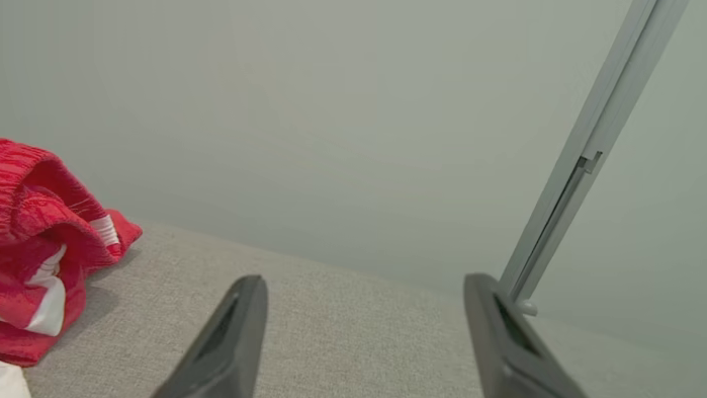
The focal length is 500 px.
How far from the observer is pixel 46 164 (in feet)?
0.85

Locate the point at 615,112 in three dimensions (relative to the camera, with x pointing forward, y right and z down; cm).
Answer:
(68.2, 36.4, -12.0)

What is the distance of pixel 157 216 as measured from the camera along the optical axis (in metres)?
0.74

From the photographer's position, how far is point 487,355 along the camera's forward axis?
0.08 meters

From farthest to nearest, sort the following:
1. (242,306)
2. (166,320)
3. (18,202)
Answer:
(166,320)
(18,202)
(242,306)

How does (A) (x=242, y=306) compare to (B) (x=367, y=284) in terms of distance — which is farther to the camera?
(B) (x=367, y=284)

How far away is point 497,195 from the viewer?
723mm

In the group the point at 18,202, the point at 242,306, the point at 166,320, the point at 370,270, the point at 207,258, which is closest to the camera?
the point at 242,306

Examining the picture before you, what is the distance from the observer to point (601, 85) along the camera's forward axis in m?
0.66

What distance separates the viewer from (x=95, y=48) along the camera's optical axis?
0.66m

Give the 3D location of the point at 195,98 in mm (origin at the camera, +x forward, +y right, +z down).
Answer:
(678, -208, -132)

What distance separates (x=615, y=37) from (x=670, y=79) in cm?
10.2

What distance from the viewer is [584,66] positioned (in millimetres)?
652

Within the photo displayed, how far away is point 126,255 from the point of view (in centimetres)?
38.9

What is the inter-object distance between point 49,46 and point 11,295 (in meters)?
0.52

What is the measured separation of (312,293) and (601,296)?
587mm

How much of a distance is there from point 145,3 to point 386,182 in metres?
0.38

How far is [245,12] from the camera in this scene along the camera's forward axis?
0.64m

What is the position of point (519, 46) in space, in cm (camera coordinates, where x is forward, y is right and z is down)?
(64.4, 21.4, -19.7)

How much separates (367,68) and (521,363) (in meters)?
0.61

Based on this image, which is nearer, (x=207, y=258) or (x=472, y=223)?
(x=207, y=258)

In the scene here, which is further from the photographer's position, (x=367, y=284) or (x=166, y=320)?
(x=367, y=284)

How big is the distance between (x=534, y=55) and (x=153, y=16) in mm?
486
